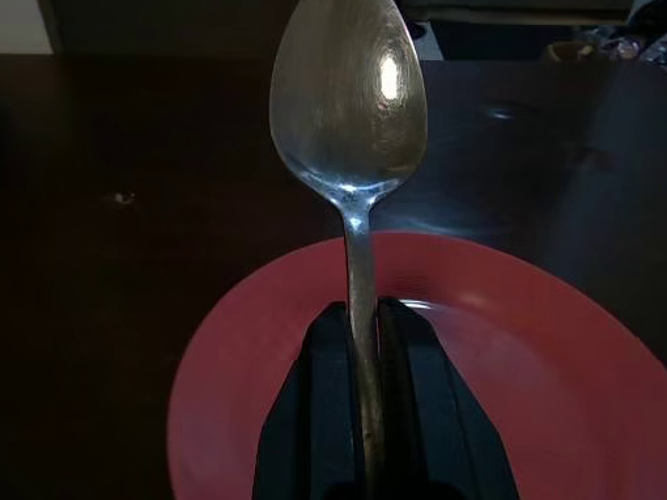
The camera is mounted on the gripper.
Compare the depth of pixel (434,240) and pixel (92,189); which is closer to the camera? Pixel (434,240).
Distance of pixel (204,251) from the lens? 12 in.
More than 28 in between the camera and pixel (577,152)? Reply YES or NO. NO.
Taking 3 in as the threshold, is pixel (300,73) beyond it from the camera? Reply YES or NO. YES.
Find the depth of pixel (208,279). 11 in.
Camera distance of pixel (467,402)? 3 in.
